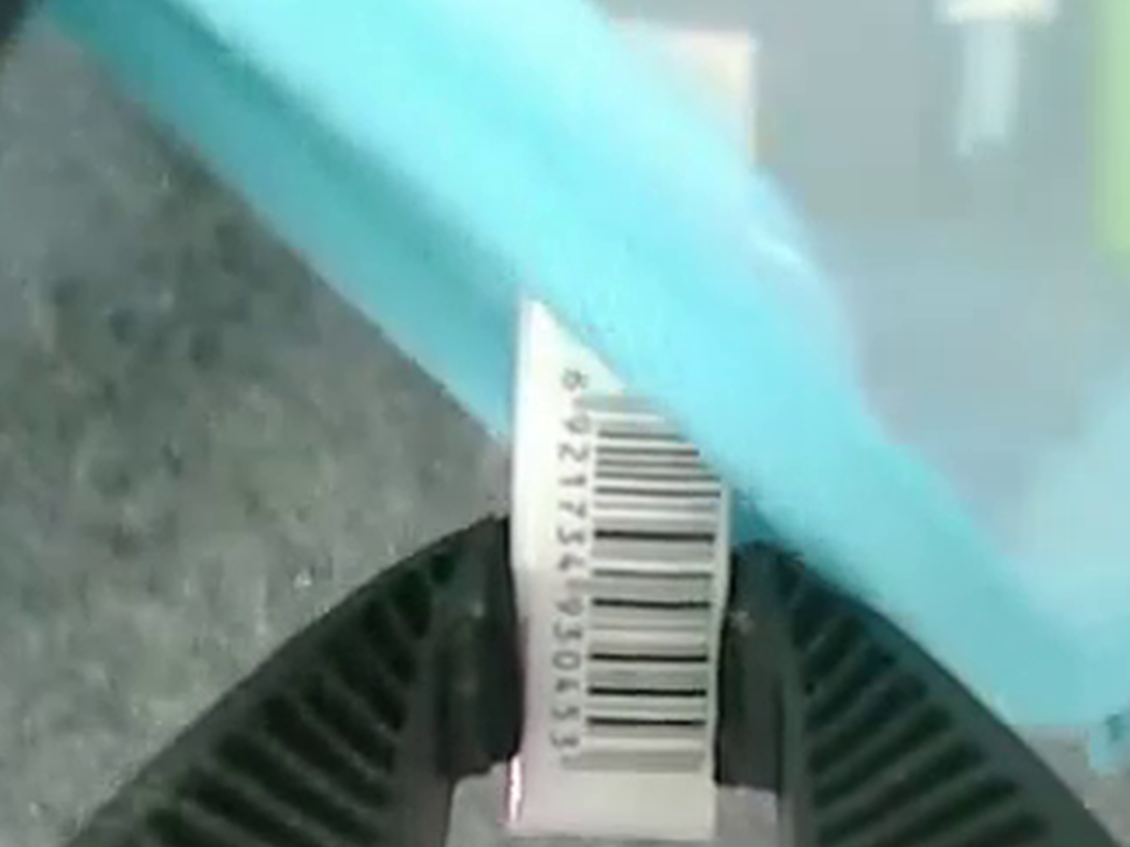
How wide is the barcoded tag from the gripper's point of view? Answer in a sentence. In reality, the barcoded tag is 17 mm wide.
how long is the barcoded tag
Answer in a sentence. The estimate for the length of the barcoded tag is 36 mm.
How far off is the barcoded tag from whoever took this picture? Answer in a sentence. The camera is separated from the barcoded tag by 127 mm.
